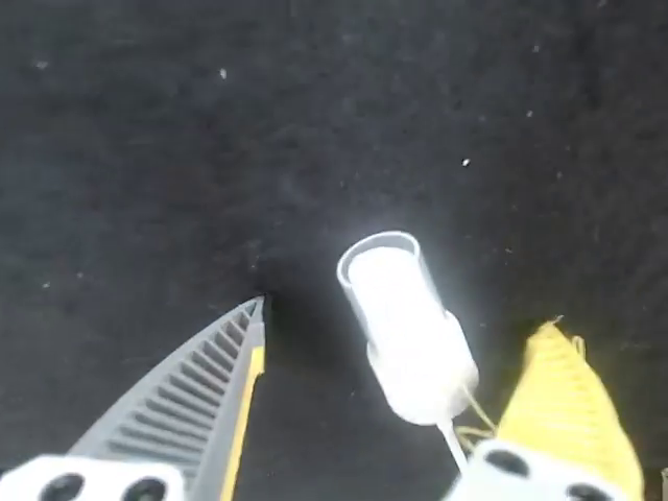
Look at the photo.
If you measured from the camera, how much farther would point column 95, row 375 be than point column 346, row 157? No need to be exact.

By about 5 centimetres.

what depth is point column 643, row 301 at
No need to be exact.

The depth is 12 centimetres.

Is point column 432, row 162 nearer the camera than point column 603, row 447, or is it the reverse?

It looks like point column 603, row 447 is nearer.

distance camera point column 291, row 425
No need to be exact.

It's roughly 17 centimetres from the lens.

